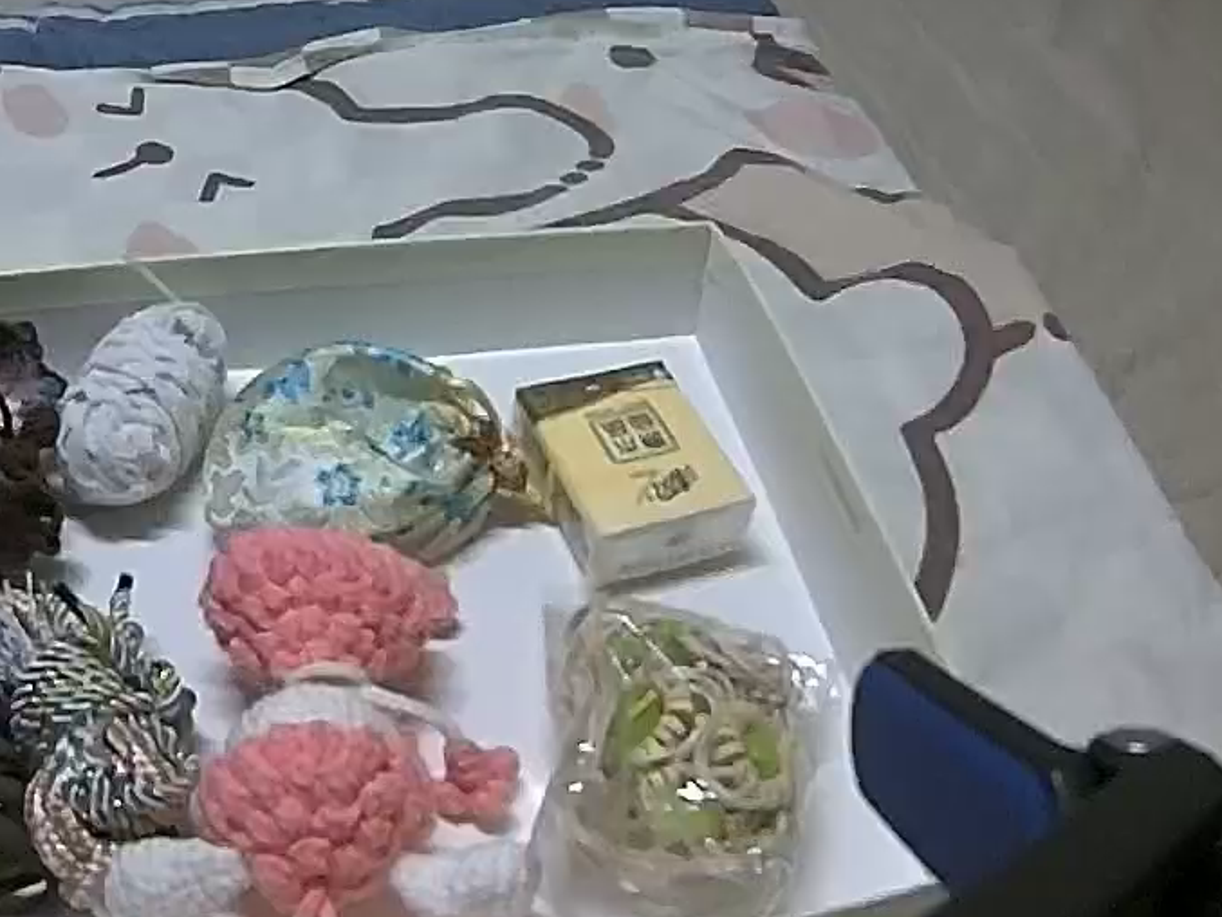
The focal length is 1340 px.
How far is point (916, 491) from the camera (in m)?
0.437
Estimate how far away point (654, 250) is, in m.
0.488
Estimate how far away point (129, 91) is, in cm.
64.3
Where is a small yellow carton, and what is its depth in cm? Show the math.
Position in the image: (636, 475)
Edge pixels: (552, 504), (709, 432)
Size in the image = √((709 − 552)² + (504 − 432)²) = 173 px
Physical size ≈ 5.6 cm
Depth = focal length × physical size ÷ size in the image = 1340 × 5.6 ÷ 173 = 43.4 cm
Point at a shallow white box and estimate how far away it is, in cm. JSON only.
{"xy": [506, 311], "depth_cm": 49.2}
